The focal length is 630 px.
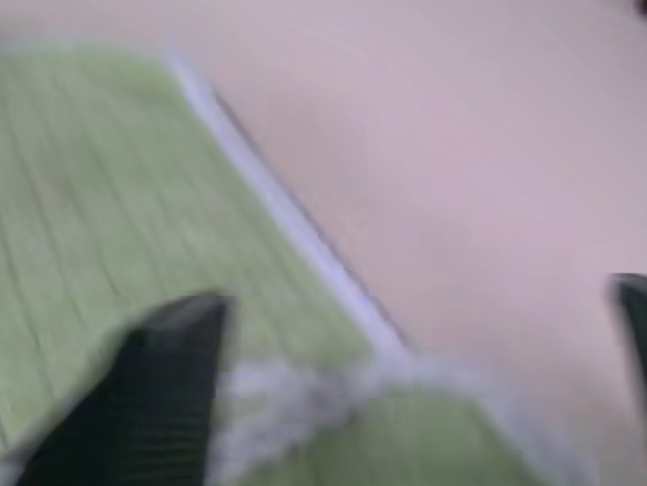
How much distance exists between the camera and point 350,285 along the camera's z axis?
196 millimetres

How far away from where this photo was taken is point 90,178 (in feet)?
0.712

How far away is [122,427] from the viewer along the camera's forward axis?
66mm

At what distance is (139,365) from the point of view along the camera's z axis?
2.91 inches

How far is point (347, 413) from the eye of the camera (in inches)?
6.31

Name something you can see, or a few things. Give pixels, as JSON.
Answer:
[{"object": "towel", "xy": [67, 223]}]

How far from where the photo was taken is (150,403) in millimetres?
70
